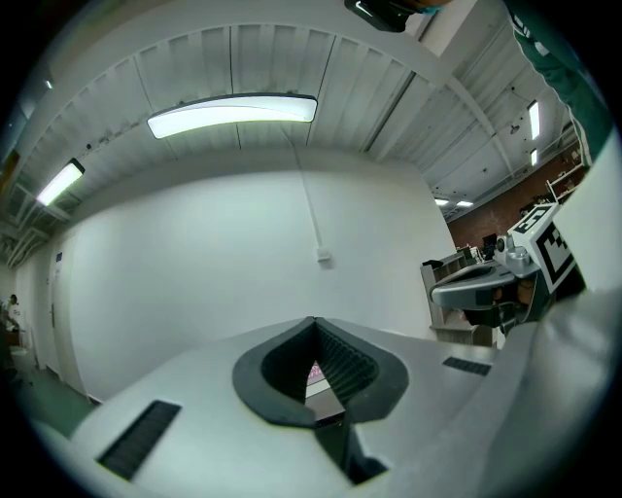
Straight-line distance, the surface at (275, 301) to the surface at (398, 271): 120.7 cm.
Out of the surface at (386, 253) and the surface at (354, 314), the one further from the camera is the surface at (386, 253).
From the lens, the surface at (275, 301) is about 100.7 cm away.
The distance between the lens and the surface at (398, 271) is 135.3 cm.
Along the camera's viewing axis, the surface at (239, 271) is 101.0 cm out.
